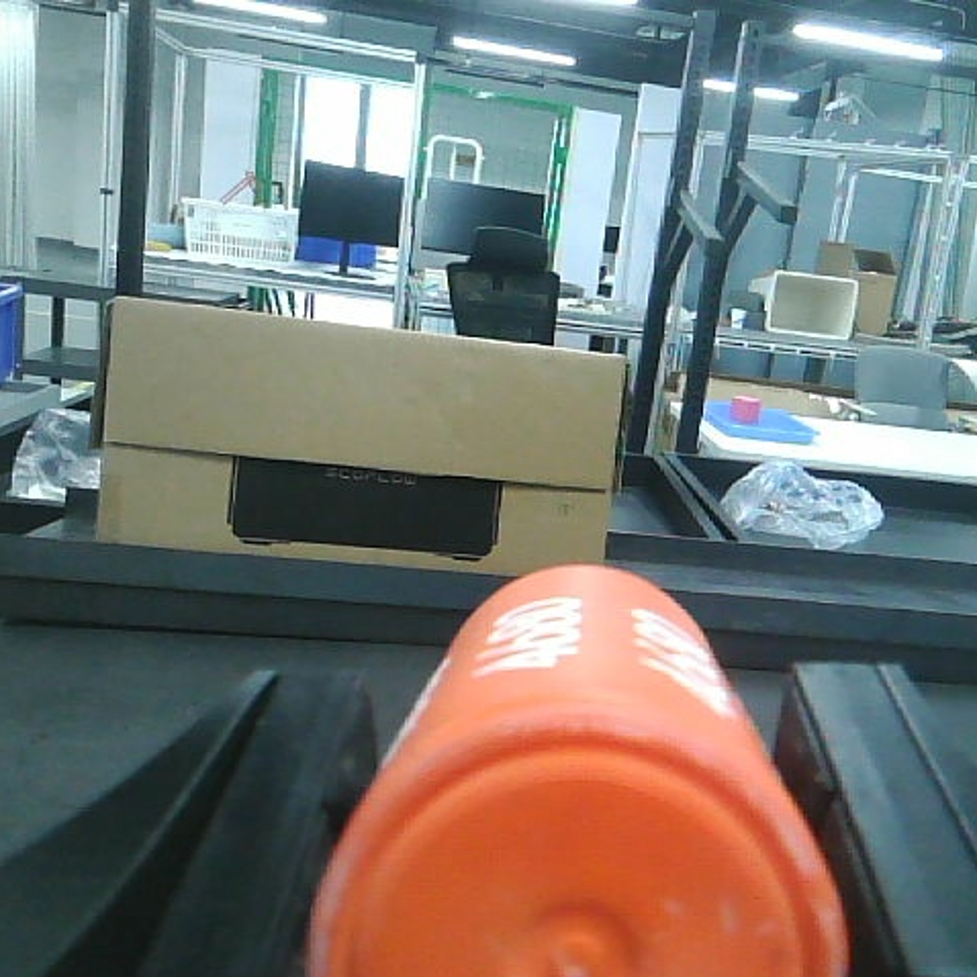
Whats the length of the cardboard box at (266, 434)
[centimetres] Answer in JSON.

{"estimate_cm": 43.8}

Find the real distance, not the image one, between the cardboard box at (266, 434) and the orange cylinder at (575, 816). [centimetres] Answer in JSON.

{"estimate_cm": 83.1}

Of the cardboard box at (266, 434) and the orange cylinder at (575, 816), which lies nearer to the camera? Answer in JSON.

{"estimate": "orange cylinder"}

What's the actual width across the cardboard box at (266, 434)? [centimetres] Answer in JSON.

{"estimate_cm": 20.5}

